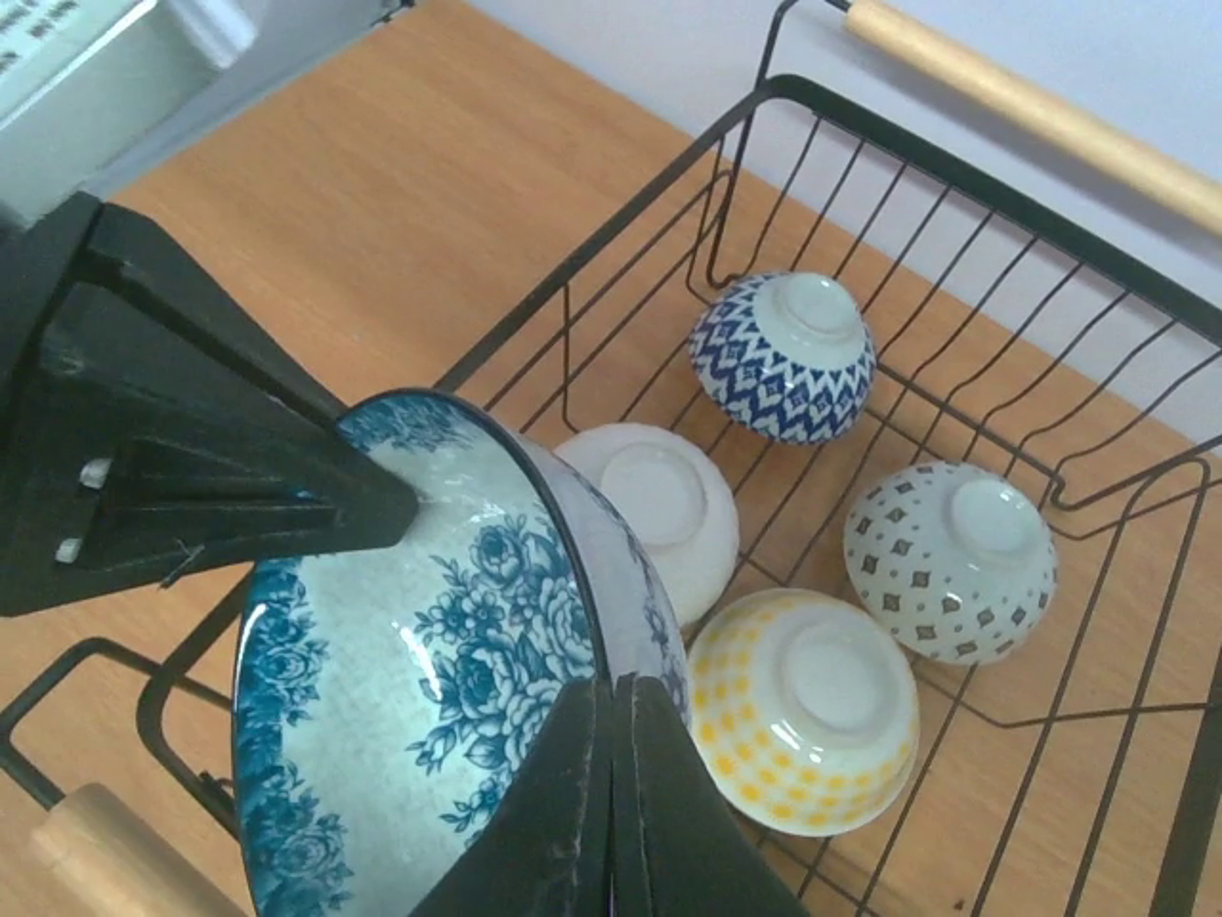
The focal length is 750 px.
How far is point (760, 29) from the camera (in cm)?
50.2
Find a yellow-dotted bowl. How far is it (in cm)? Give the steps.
Position in the image: (804, 688)
Opposite edges: (798, 592), (812, 836)
Apparent size = √((812 − 798)² + (836 − 592)²) = 244 px
Actual size ≈ 11.1 cm
Depth = focal length × actual size / apparent size = 750 × 11.1 / 244 = 34.1 cm
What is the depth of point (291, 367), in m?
0.152
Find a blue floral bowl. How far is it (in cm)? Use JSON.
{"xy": [401, 677], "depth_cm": 18.0}
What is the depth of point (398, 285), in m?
0.492
